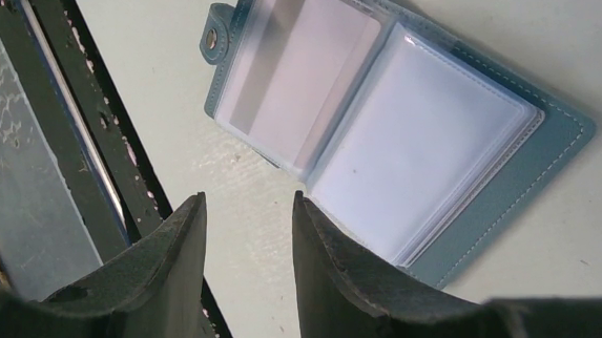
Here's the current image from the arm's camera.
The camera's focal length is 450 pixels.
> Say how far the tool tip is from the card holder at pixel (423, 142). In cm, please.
8.5 centimeters
